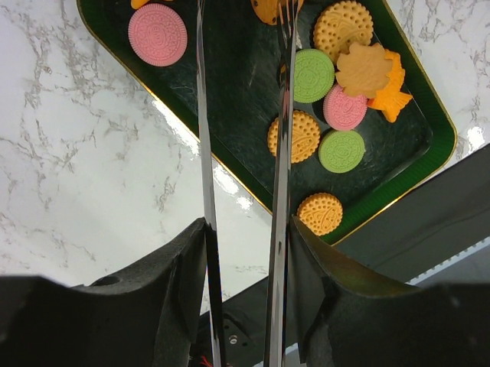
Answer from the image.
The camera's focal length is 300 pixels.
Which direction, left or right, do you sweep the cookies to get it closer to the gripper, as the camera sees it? left
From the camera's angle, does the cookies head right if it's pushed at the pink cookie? no
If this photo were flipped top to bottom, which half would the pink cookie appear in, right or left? left
